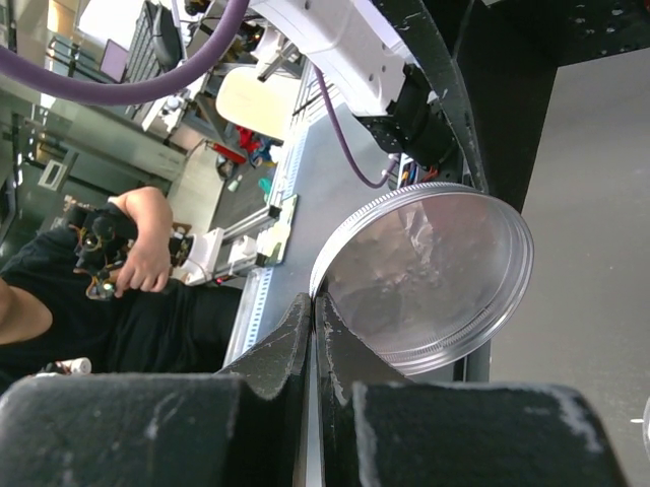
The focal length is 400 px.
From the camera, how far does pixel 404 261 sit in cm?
15.3

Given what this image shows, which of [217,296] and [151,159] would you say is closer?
[217,296]

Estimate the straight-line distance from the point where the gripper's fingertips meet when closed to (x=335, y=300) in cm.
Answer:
0.8

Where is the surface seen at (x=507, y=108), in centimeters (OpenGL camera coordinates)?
(7.4, 5.6, -16.0)

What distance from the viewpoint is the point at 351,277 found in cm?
14.8

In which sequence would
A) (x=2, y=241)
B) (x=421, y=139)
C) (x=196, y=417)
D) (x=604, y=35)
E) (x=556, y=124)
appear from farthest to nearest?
(x=2, y=241)
(x=421, y=139)
(x=556, y=124)
(x=604, y=35)
(x=196, y=417)

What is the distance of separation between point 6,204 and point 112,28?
8.541ft

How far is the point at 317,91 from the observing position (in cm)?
103.2

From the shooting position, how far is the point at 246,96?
1.468 m

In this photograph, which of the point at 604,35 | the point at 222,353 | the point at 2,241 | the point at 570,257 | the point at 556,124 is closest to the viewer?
the point at 604,35

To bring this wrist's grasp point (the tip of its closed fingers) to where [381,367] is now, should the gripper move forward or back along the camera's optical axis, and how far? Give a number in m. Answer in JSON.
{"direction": "back", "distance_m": 0.068}

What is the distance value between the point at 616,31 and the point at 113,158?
209.52 inches

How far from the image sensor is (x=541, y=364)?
0.348 m

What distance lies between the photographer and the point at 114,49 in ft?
9.883

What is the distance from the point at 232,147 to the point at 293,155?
108.40 inches

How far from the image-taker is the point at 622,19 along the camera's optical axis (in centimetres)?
13.4

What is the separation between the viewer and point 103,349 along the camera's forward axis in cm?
100.2

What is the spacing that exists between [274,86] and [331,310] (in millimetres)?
1461

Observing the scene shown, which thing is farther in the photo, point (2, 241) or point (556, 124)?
point (2, 241)

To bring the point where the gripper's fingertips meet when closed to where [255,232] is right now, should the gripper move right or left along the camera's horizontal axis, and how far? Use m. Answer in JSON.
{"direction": "left", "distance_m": 0.170}

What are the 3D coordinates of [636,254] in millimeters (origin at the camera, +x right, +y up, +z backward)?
(253, -6, -319)

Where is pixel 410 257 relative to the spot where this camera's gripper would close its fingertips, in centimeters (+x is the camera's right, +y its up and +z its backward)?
(3.7, 1.6, -0.4)

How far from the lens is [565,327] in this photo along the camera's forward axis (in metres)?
0.344

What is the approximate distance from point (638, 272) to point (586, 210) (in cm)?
7.4

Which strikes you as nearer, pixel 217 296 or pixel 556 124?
pixel 556 124

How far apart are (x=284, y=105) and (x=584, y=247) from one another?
1.249 metres

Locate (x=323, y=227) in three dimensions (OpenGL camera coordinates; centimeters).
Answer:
(-0.3, 3.6, -75.0)
